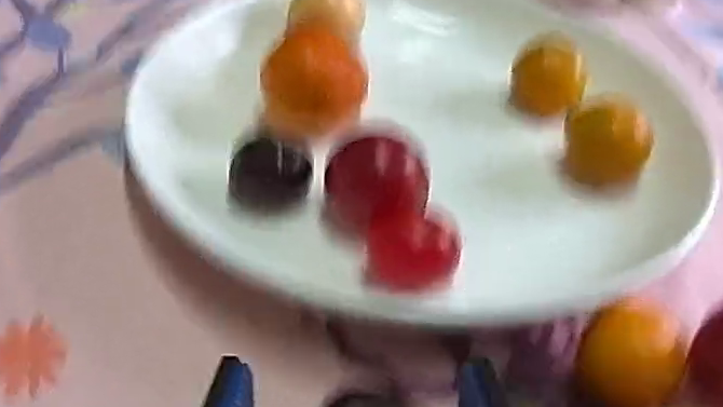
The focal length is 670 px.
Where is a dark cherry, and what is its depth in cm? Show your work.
Position in the image: (270, 172)
Edges: (230, 164), (310, 187)
Span in pixels = sqrt((310 - 230)^2 + (187 - 164)^2) = 83 px
Real span ≈ 3.1 cm
Depth = focal length * real span / span in pixels = 670 * 3.1 / 83 = 25.0 cm
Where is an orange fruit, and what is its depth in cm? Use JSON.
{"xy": [630, 362], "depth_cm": 18.8}
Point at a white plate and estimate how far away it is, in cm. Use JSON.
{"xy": [546, 245], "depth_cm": 25.3}
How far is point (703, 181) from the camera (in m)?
0.248
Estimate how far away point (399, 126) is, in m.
0.308
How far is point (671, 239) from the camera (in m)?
0.226
